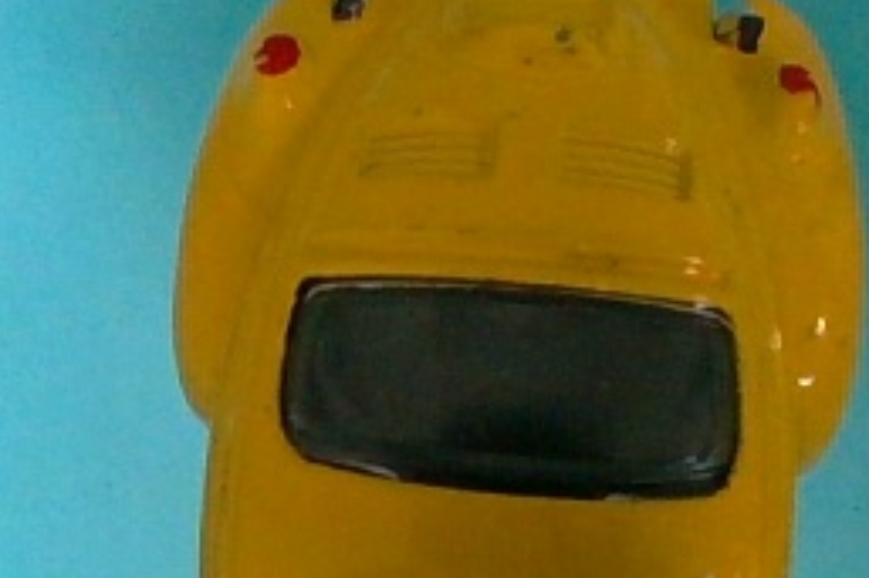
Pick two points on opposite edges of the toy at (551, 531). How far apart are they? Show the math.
Real span ~ 3.6 cm
Opposite edges: (206, 502), (789, 551)
Span in pixels = sqrt((789 - 206)**2 + (551 - 502)**2) = 585 px
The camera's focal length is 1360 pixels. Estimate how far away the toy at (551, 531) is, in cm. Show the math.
Depth = focal length * real span / span in pixels = 1360 * 3.6 / 585 = 8.4 cm
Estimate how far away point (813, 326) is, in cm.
8.6
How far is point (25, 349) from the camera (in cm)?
22.8
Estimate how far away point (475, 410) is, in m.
0.079
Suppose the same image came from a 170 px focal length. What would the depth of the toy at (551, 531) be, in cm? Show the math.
Depth = focal length * real span / span in pixels = 170 * 3.6 / 585 = 1.0 cm
